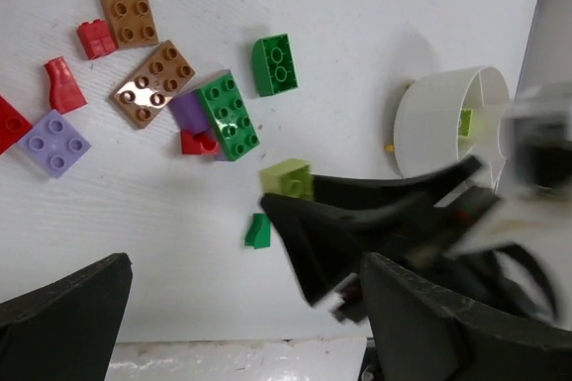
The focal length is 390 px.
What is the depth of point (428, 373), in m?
0.092
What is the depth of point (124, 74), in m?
0.280
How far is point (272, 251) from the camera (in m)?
0.396
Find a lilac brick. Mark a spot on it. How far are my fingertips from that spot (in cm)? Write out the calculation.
Where the fingertips would meet: at (242, 261), depth ≈ 14.9 cm
Lilac brick: at (53, 144), depth ≈ 24.1 cm
Forward = object depth - fingertip depth = 24.1 - 14.9 = 9.2 cm
Right of the fingertips ≈ -12.2 cm
Down from the fingertips ≈ -6.3 cm
Total distance = sqrt(forward^2 + right^2 + down^2) = sqrt(9.2^2 + (-12.2)^2 + (-6.3)^2) = 16.5 cm
